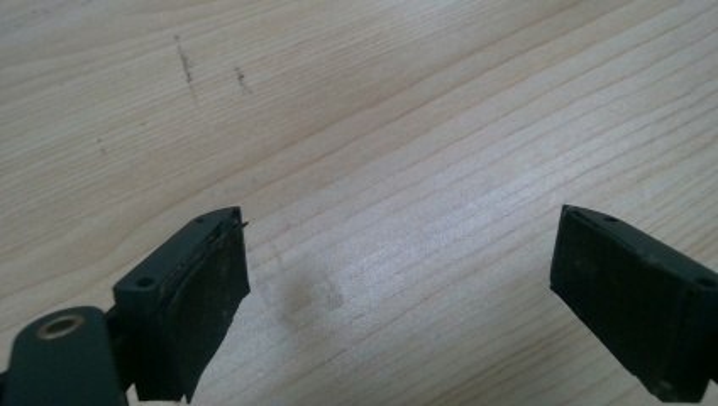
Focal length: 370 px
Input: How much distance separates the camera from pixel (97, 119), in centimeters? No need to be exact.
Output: 16 centimetres
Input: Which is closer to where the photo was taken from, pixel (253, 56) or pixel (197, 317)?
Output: Pixel (197, 317)
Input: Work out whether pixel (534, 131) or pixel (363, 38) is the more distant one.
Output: Pixel (363, 38)
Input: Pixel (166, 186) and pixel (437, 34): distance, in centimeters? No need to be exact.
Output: 13 centimetres
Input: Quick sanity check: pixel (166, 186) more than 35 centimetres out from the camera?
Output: No
